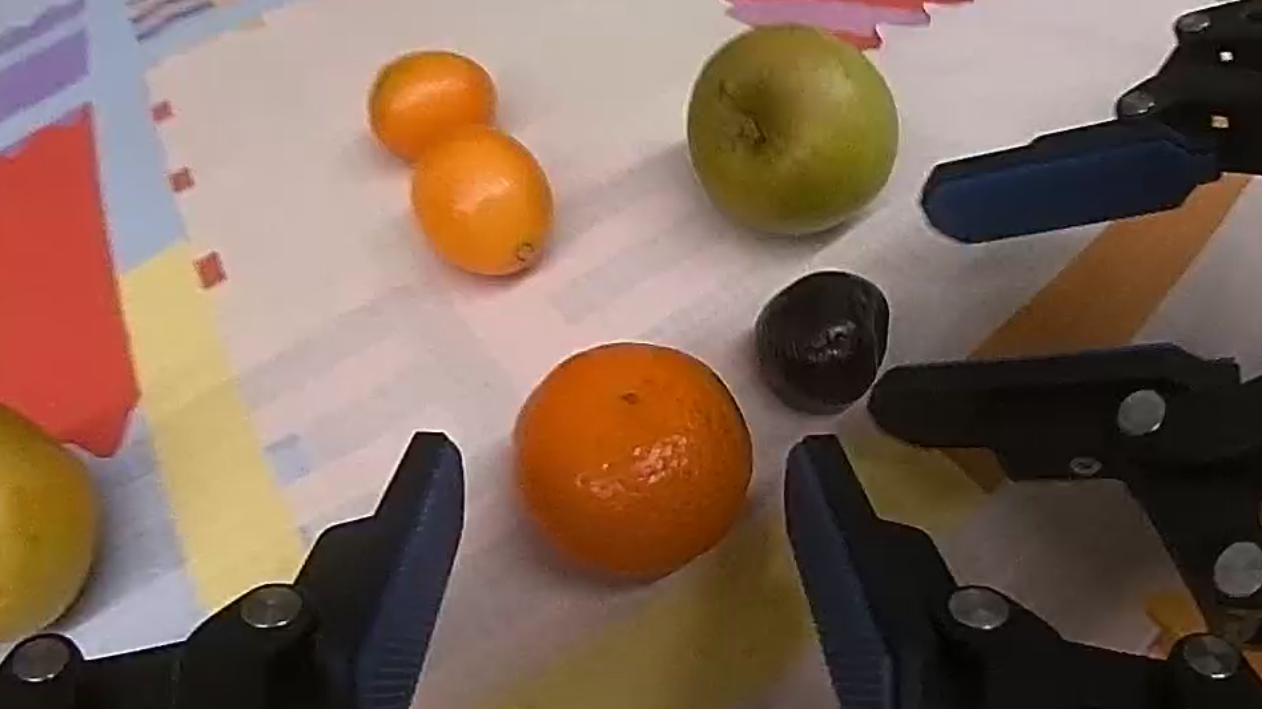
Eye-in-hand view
The dark fruit at 820,335 is roughly 25mm across.
The distance between the lens and the dark fruit at 820,335 is 146mm.
